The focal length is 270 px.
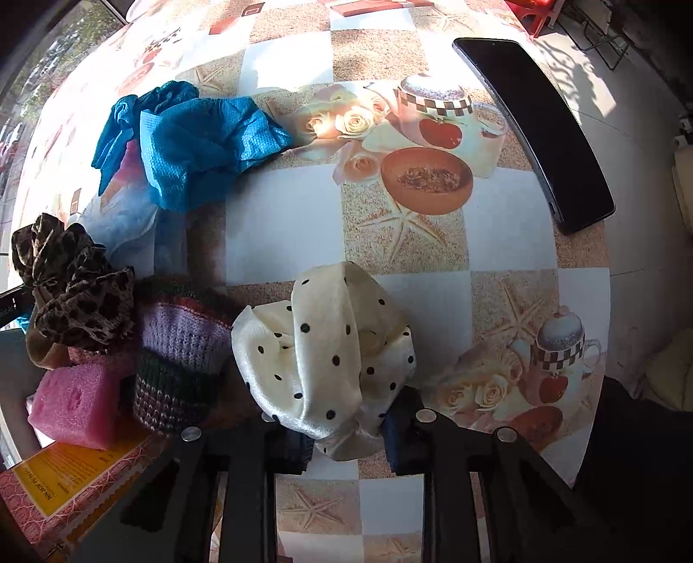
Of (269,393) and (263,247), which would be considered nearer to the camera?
(269,393)

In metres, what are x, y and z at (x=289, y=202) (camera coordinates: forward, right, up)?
(0.103, -0.024, 0.038)

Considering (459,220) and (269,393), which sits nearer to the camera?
(269,393)

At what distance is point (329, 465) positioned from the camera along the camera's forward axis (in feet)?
0.362

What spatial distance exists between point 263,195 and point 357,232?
4.3 cm

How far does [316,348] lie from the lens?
0.074 meters

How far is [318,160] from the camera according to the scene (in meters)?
0.101

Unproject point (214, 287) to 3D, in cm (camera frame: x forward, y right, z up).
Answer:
(10.6, -5.9, 0.4)

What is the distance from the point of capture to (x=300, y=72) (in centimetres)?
9.8

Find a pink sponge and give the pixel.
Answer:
(74, 403)

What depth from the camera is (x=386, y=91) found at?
98 millimetres

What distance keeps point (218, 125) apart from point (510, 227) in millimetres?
134

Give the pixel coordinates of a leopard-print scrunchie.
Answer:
(74, 286)

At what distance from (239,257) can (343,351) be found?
0.062 m

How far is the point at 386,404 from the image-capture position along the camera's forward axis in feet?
0.279

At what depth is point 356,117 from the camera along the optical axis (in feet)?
0.326

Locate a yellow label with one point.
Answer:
(65, 481)

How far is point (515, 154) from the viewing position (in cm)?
9.7

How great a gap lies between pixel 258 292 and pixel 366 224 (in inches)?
2.02

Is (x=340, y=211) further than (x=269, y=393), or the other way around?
(x=340, y=211)

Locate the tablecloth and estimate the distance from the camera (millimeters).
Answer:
(286, 217), 103 millimeters

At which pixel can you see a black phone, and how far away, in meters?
(537,126), 0.093 meters
